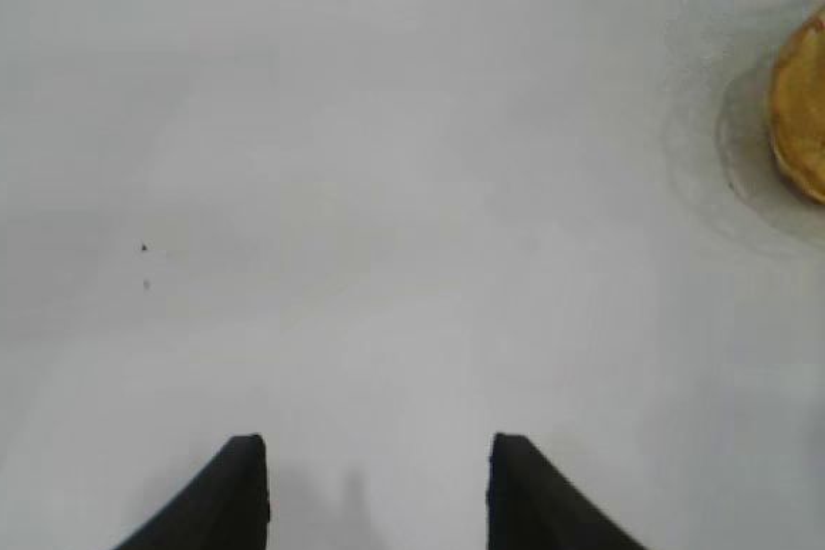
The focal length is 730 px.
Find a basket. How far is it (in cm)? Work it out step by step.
Position in the image: (798, 105)
Endpoints: (794, 31), (794, 193)
Span in the image = 193 - 31 = 162 px
True span: about 7.4 cm
Distance = focal length * true span / span in the image = 730 * 7.4 / 162 = 33.3 cm
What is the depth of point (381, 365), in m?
0.333
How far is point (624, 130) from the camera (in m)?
0.363
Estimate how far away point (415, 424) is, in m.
0.326
